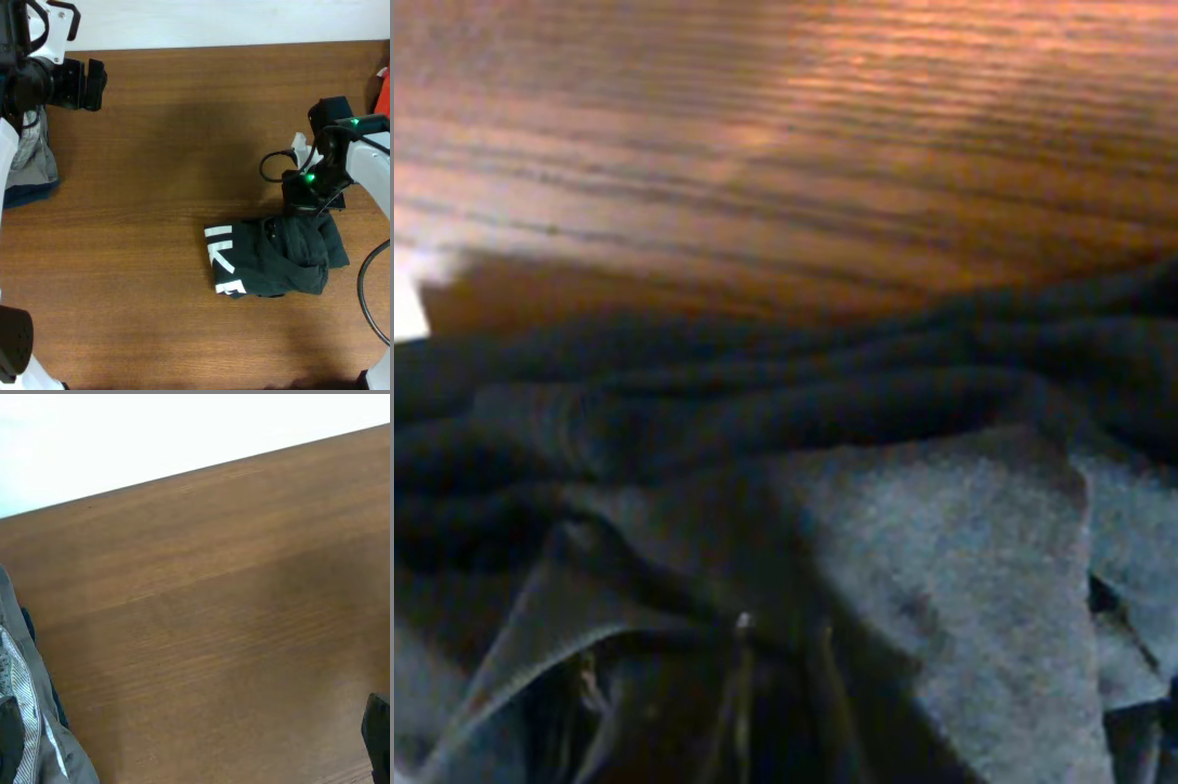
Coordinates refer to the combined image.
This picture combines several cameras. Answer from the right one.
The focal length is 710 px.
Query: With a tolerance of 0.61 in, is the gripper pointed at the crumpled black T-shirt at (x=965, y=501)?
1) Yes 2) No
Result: 2
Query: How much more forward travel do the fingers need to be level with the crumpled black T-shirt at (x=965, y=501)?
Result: 0.3 in.
